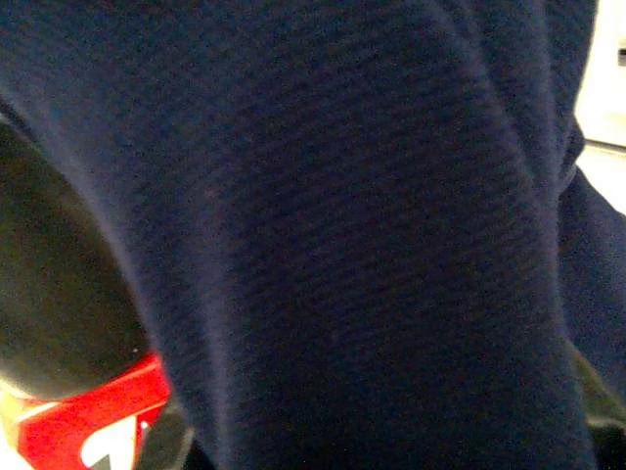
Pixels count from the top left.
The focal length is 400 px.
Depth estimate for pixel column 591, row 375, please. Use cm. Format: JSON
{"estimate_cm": 6.7}
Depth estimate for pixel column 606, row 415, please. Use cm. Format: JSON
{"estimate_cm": 6.4}
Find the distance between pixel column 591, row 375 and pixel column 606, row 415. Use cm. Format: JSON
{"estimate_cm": 0.6}
